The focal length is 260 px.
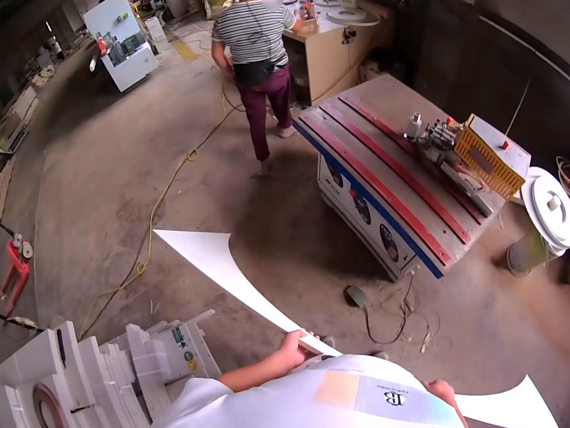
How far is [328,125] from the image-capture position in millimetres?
1139

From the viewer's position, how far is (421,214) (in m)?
0.87

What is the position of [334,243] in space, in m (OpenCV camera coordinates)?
(0.351, 0.211, 1.784)

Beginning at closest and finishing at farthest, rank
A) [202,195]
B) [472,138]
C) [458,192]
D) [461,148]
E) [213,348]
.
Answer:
[472,138]
[461,148]
[458,192]
[213,348]
[202,195]

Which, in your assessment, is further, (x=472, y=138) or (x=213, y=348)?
(x=213, y=348)

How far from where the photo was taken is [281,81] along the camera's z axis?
4.771ft

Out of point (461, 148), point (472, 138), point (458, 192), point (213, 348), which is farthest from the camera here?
point (213, 348)

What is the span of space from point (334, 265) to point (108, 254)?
6.291 feet

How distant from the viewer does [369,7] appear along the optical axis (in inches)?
69.09

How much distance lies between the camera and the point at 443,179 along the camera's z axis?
92.5 centimetres

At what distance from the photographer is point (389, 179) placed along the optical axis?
37.82 inches

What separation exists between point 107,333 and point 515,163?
8.774 feet

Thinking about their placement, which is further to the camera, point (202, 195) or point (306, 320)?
point (202, 195)

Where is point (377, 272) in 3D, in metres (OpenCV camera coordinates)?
(0.621, 0.398, 1.618)

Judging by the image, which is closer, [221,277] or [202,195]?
[221,277]

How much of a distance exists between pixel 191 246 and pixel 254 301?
399mm

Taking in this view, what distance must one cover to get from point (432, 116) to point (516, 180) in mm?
656

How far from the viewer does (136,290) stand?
1.67m

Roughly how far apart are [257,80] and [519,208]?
232.8 cm

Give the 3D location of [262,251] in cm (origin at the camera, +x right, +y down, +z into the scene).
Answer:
(-16.1, 26.7, 180.6)

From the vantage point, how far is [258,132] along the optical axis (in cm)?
178.2

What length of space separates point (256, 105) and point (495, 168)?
4.780ft

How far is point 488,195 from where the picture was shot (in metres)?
0.85
